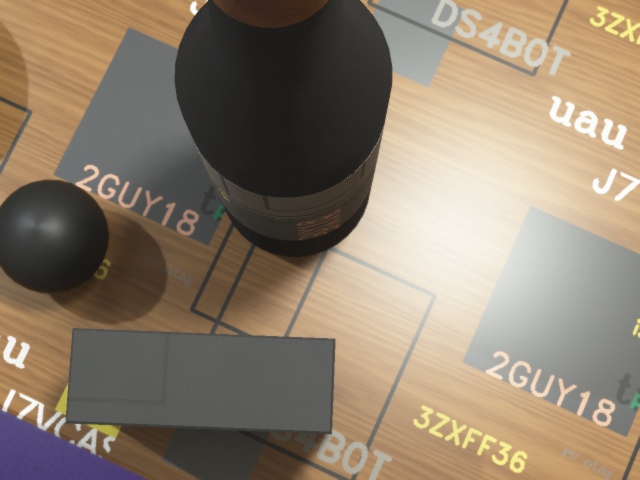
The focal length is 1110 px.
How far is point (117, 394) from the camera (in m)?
0.35
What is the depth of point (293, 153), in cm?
28.8
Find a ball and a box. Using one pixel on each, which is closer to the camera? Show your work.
Ball: at (51, 236), depth ~ 39.4 cm
Box: at (201, 381), depth ~ 35.5 cm
Compare the depths: 35.5 < 39.4
Closer: box
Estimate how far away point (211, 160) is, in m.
0.31
